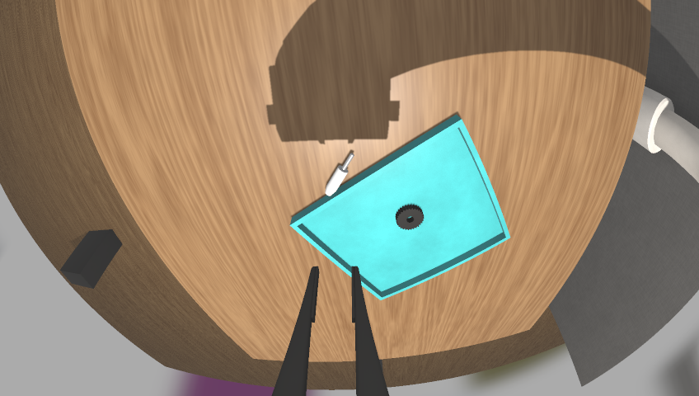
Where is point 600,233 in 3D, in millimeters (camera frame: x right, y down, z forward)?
(524, 75, 377)

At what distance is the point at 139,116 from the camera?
0.689 ft

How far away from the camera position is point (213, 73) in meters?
0.194

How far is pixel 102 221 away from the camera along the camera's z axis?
4.803 feet

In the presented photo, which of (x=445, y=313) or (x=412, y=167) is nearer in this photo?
(x=412, y=167)

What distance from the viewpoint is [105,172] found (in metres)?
1.210

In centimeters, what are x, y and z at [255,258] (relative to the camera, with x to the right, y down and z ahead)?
(-12.3, 7.9, 32.9)

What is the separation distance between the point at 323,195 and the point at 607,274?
585 millimetres

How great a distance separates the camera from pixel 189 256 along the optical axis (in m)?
0.332

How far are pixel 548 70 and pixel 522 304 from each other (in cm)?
44.3

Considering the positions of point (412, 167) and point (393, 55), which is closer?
point (393, 55)

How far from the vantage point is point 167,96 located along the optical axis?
0.661 ft

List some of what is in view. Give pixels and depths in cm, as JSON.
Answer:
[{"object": "gear", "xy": [407, 213], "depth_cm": 27.1}, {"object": "tray", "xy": [419, 183], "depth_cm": 25.8}, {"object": "plug", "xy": [338, 176], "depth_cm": 24.5}]

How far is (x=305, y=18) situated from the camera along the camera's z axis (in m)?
0.172

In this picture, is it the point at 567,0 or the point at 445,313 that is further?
the point at 445,313

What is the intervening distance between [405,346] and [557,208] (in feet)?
1.326

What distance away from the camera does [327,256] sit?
0.304m

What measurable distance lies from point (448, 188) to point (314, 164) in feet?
0.450
